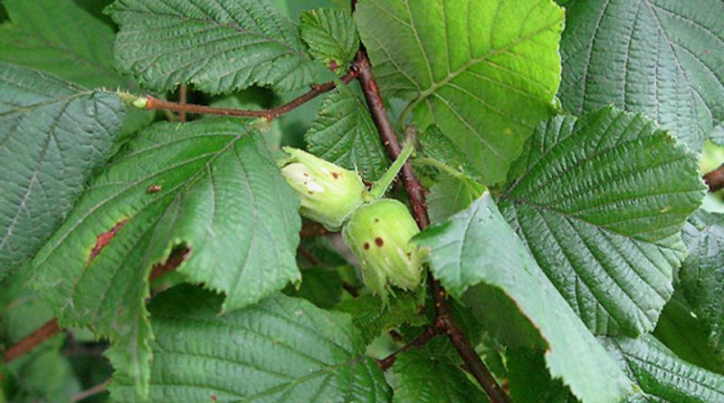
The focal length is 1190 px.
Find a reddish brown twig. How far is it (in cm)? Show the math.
Position in the image: (251, 112)
Edges: (147, 109), (356, 76)
Size in the image = sqrt((356 - 147)^2 + (109 - 76)^2) = 212 px
Real size: about 5.3 cm
Depth = focal length * real size / size in the image = 1190 * 5.3 / 212 = 29.8 cm
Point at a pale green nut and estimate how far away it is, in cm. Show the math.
Position in the image: (385, 245)
Edges: (372, 202), (399, 287)
Size in the image = sqrt((399 - 372)^2 + (287 - 202)^2) = 89 px
Real size: about 2.1 cm
Depth = focal length * real size / size in the image = 1190 * 2.1 / 89 = 28.1 cm
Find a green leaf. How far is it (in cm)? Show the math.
Position in the image: (166, 216)
Edges: (52, 303), (274, 165)
Size in the image = sqrt((274 - 52)^2 + (303 - 165)^2) = 261 px
Real size: about 5.9 cm
Depth = focal length * real size / size in the image = 1190 * 5.9 / 261 = 26.9 cm
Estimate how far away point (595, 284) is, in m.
0.288
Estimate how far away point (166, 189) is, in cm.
27.1
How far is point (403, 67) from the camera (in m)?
0.317
